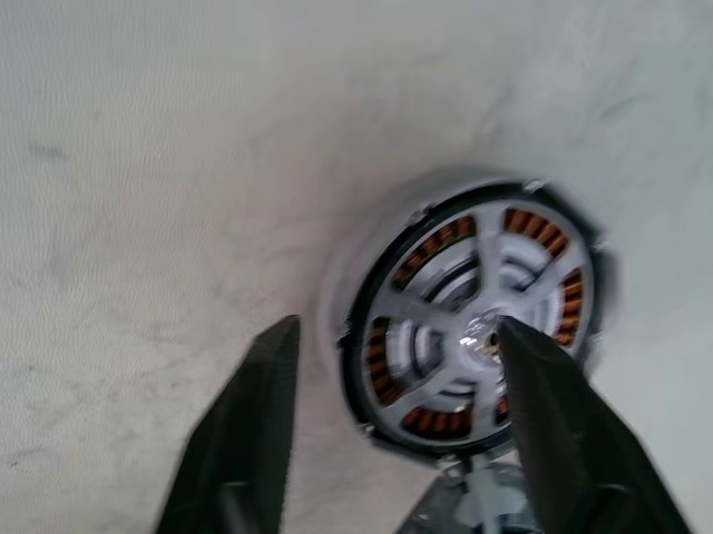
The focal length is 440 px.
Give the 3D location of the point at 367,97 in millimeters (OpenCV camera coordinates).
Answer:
(5, -51, 130)

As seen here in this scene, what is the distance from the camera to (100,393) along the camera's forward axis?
13.1cm

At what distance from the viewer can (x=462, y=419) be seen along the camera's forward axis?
0.430 feet

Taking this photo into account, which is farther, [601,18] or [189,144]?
[601,18]

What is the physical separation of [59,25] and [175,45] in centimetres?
2.5

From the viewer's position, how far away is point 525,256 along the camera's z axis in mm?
123

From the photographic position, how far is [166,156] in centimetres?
11.8

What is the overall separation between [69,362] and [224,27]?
10.3 cm

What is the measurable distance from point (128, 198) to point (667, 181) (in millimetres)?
203

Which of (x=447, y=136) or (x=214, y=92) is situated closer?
(x=214, y=92)

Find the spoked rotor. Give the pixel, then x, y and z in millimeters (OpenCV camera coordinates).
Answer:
(479,328), at (36, 17, 122)

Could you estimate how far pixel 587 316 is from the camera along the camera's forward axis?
5.32 inches

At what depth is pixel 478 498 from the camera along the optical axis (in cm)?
12.7

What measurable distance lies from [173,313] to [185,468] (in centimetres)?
7.3

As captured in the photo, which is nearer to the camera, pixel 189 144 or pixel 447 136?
pixel 189 144

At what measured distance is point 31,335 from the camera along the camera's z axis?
12.0cm

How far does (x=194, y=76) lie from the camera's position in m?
0.114

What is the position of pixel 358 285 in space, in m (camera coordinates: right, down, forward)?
(0.002, 0.005, 0.119)
